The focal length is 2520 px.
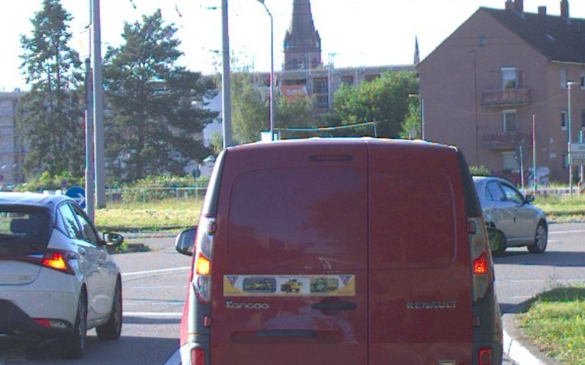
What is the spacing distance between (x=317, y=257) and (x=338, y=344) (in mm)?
461

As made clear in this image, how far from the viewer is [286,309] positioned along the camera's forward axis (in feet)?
42.8

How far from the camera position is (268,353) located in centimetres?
1298

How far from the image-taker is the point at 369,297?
1307 cm

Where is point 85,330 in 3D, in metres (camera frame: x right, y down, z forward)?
(-1.74, 1.24, 21.30)

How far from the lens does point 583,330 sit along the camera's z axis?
22211 mm

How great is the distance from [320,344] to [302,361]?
0.16m

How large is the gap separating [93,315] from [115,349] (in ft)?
5.77

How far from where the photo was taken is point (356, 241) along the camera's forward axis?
1307 cm

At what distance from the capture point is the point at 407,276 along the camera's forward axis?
13048 millimetres

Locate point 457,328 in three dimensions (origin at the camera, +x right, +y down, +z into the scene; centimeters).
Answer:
(86, 75, 1306)

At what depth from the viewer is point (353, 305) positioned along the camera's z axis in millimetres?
13031

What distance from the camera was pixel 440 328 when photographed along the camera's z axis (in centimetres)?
1307

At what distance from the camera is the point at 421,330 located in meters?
13.1

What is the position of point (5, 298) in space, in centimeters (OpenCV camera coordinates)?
(-239, 96, 2106)
